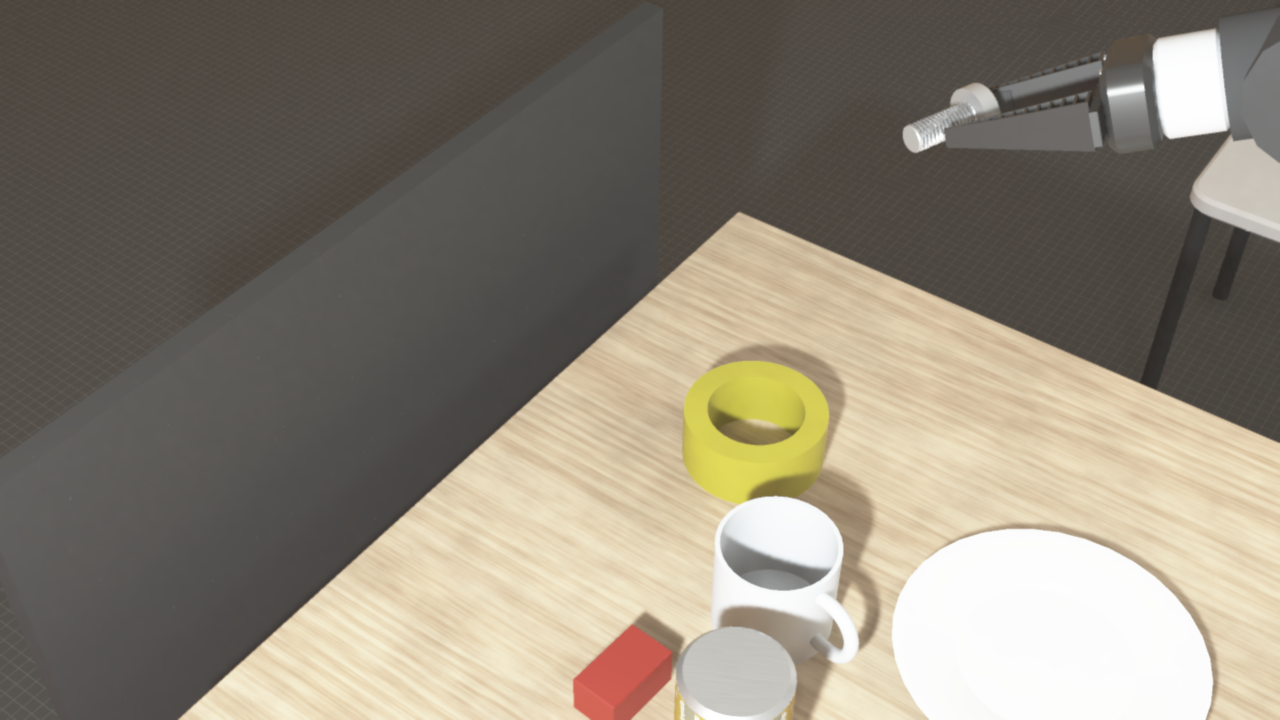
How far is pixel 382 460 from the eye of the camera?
4.304 ft

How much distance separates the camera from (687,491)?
1.20m

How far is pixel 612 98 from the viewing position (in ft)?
4.54

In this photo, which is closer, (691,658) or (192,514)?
(691,658)

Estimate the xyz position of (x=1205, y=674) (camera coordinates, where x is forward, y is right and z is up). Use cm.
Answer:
(105.9, 38.6, -21.5)

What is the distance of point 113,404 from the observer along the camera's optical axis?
3.331 ft

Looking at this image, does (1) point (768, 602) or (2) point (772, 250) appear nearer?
(1) point (768, 602)

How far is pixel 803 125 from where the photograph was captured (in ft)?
10.53

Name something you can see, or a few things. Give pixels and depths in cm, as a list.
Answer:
- mug (782,562): 113.2 cm

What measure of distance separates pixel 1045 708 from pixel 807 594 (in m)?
0.18

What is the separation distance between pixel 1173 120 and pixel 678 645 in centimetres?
48.3

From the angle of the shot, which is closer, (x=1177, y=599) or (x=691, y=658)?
(x=691, y=658)

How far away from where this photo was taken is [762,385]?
1.23 metres

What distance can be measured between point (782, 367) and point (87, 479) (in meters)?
0.53

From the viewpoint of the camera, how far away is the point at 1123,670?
1076 millimetres

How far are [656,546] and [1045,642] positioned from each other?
28.8cm

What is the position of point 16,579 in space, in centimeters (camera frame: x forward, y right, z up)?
(100.6, -40.5, -14.2)

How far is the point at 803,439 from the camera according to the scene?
1176 millimetres
